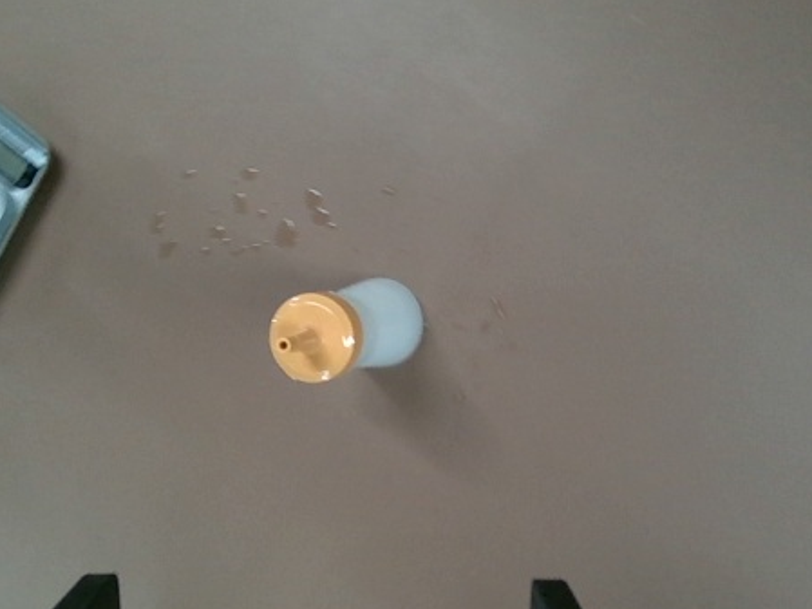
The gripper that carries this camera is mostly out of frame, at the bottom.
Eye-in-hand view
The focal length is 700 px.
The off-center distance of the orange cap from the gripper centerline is 2.3 cm to the left.
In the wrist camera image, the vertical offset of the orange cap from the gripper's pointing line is 3.4 cm up.
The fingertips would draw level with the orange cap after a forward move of 24.6 cm.
